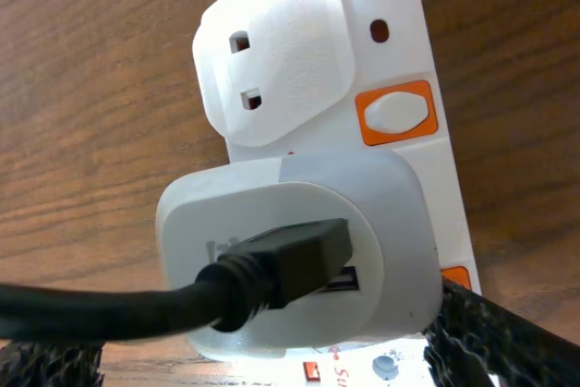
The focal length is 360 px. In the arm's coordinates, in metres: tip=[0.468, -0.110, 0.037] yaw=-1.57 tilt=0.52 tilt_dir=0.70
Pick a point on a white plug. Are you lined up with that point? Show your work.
White plug: at (232, 201)
Going straight down, the gripper lands at: (244, 319)
Offset right in the image ≈ 0.002 m
Offset up in the image ≈ 0.033 m
Image right, in the arm's axes = (cos(yaw), sin(yaw)) = (cos(-1.57), sin(-1.57)) = (0.001, -1.000)
Image up, in the arm's axes = (-sin(yaw), cos(yaw)) = (1.000, 0.001)
Move = offset right · image right + offset up · image up = 0.002 · (0.001, -1.000) + 0.033 · (1.000, 0.001) = (0.033, -0.002) m
Target = tip + move = (0.468, -0.110) + (0.033, -0.002) = (0.501, -0.112) m
Length of the move = √(0.033² + (-0.002)²) = 0.033 m
Lined up (within 0.02 m)? 0.033 ≥ 0.02, so no
